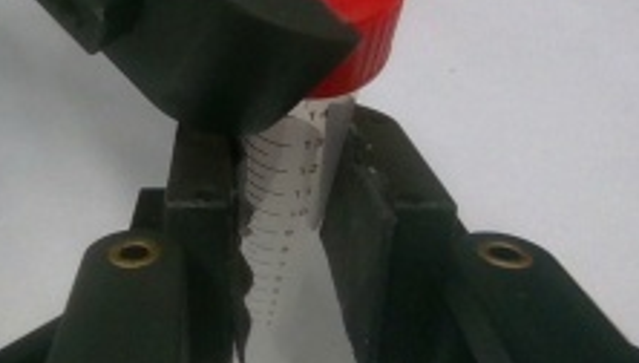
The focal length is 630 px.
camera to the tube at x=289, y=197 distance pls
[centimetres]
Roughly 9.5 cm from the viewpoint.
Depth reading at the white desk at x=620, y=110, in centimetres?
It's 29.0 cm away.
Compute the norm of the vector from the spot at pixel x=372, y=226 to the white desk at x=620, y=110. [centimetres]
It comes to 24.4 cm.
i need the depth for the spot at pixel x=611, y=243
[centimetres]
Maybe 25.1 cm.
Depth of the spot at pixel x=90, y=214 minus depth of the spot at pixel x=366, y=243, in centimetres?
14.1 cm behind.
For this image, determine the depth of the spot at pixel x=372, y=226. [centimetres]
8.2 cm, roughly.
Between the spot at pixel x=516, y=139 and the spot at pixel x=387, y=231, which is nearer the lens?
The spot at pixel x=387, y=231 sits closer.
